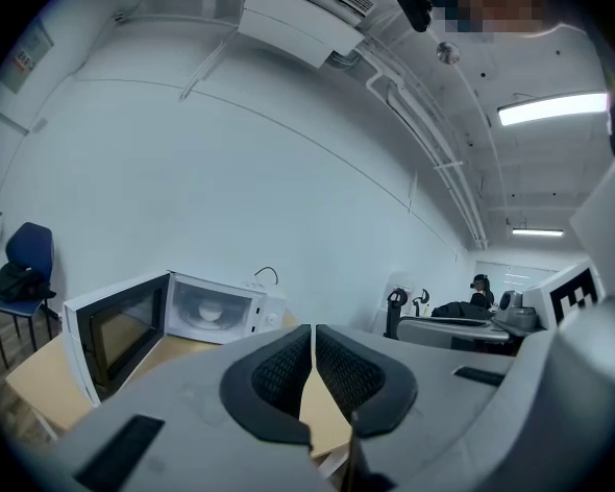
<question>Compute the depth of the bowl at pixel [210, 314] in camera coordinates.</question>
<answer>~52.2 centimeters</answer>
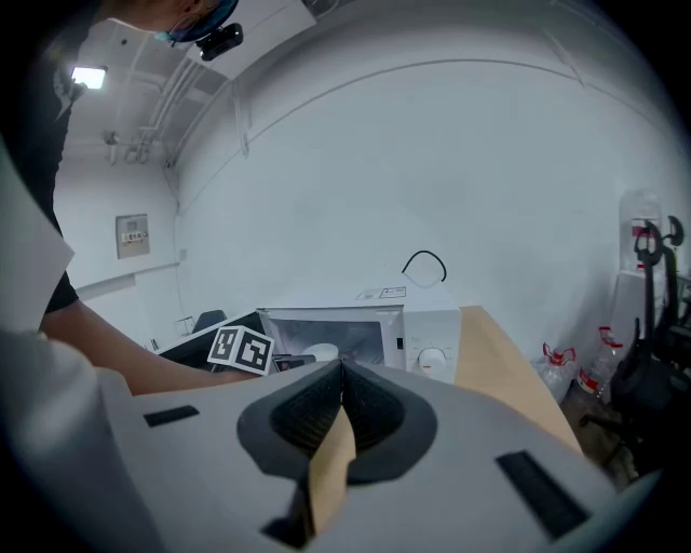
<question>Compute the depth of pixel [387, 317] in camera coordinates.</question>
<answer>~25.3 centimeters</answer>
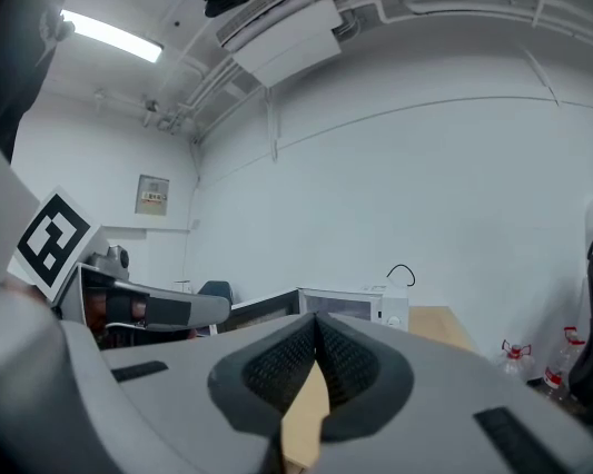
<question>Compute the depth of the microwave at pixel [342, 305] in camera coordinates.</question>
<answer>~61.0 centimeters</answer>
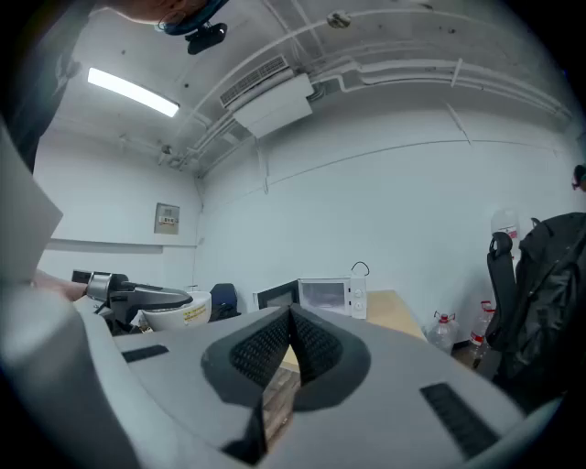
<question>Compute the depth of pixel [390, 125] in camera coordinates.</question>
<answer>~110.8 centimeters</answer>
